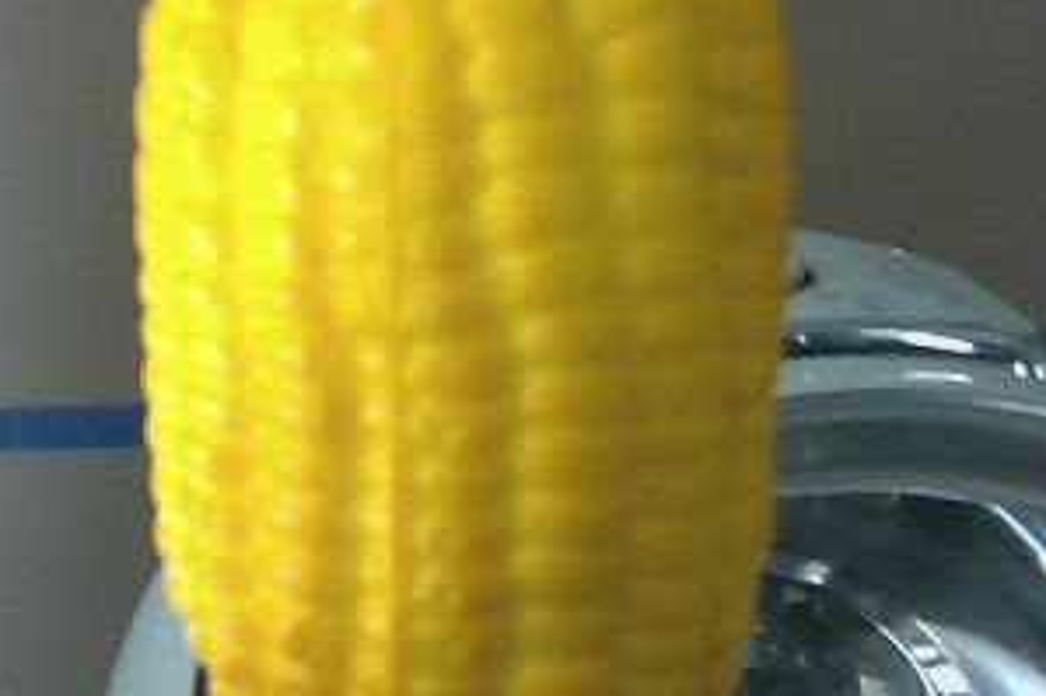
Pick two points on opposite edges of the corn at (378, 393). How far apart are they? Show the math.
Real span ≈ 4.8 cm
Edges: (148, 393), (771, 393)
Span in the image = 771 - 148 = 623 px
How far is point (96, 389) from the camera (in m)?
0.370
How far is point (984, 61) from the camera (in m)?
0.375
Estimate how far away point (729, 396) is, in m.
0.122
